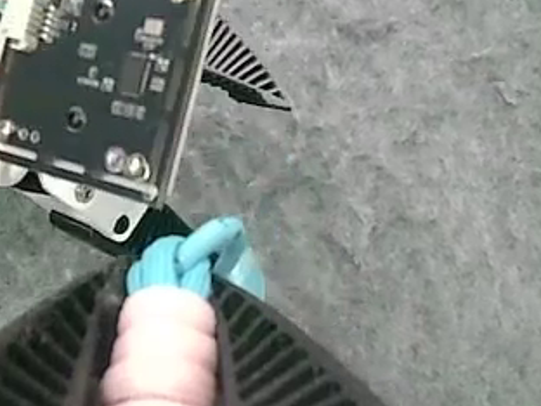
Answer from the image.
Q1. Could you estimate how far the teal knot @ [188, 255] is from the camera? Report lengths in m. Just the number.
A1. 0.132

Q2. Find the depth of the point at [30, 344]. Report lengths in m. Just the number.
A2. 0.107

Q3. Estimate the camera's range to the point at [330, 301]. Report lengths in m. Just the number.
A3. 0.345

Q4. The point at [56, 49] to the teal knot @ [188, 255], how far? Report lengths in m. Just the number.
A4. 0.041

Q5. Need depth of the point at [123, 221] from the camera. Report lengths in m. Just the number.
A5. 0.202

